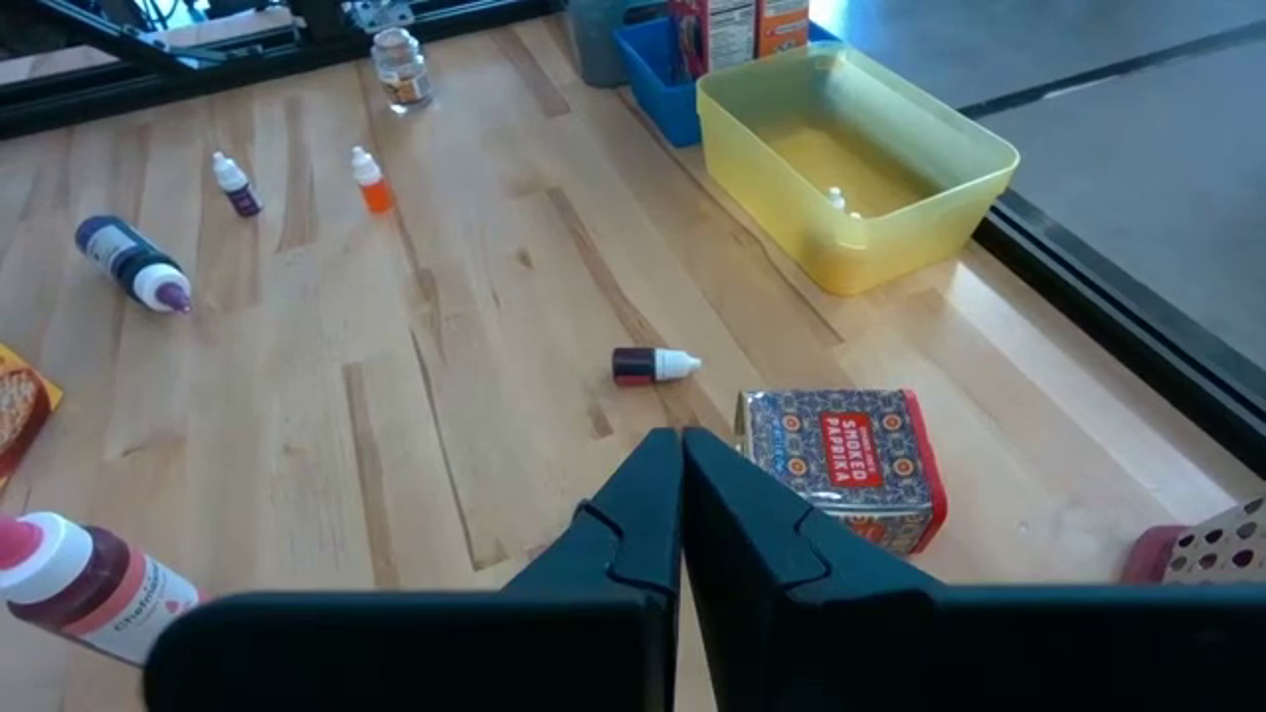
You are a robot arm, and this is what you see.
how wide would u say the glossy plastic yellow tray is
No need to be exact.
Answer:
Just about 21 centimetres.
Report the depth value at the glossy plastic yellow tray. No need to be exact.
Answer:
I'd say 50 centimetres.
